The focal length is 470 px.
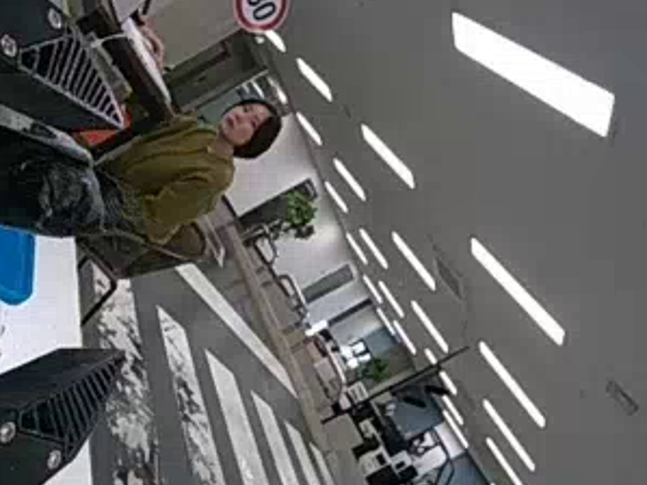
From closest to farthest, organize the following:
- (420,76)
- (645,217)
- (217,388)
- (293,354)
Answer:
1. (645,217)
2. (217,388)
3. (420,76)
4. (293,354)

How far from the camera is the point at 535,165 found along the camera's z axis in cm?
336.8

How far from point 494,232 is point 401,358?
4.792 metres

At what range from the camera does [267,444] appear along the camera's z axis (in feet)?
13.588

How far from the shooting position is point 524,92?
3.110 m

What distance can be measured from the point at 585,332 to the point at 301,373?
4530 mm

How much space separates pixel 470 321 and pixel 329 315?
2657 mm

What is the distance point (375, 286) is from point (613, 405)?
4716mm

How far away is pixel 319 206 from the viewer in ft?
26.492

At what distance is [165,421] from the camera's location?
249.8 centimetres

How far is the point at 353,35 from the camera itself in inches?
202.45

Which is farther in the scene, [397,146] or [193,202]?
[397,146]

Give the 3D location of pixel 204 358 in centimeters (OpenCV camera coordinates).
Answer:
(-95.9, 92.8, 371.1)

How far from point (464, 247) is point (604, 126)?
9.825 ft

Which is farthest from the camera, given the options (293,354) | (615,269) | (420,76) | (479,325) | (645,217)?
(293,354)

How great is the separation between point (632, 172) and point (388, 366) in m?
6.701

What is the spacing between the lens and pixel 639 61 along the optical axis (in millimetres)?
2228

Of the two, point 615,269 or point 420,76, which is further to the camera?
point 420,76

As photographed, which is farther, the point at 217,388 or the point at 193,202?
the point at 217,388

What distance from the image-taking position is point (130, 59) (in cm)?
127.7

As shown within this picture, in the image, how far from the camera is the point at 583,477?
557.8 cm

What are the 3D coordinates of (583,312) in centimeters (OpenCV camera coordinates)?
(198.2, 54.0, 376.5)

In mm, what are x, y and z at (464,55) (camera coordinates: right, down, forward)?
(1029, -1385, 3529)
